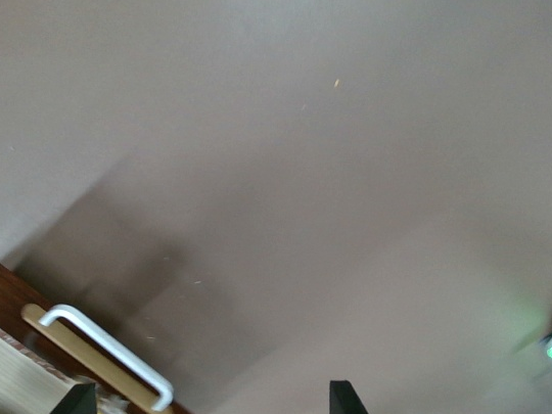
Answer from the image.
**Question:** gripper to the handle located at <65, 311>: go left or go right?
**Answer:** Left.

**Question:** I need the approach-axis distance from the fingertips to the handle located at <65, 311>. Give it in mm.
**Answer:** About 239 mm.

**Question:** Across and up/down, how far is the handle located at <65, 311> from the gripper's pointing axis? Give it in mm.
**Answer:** 165 mm to the left; 35 mm down.

